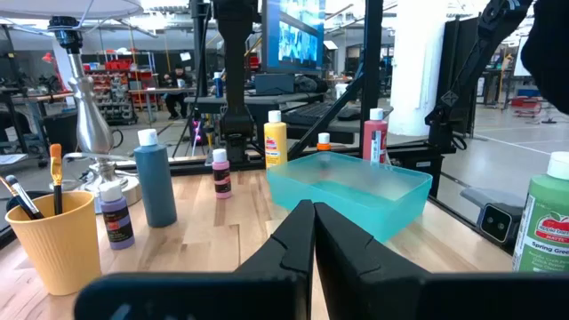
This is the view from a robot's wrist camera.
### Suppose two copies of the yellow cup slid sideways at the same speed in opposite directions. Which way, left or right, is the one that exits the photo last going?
right

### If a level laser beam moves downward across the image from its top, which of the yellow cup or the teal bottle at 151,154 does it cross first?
the teal bottle

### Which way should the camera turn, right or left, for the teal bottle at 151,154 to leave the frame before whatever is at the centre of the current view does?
right

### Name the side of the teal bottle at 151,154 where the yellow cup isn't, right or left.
right

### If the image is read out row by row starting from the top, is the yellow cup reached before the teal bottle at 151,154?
no

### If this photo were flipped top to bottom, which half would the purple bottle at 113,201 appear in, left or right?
left

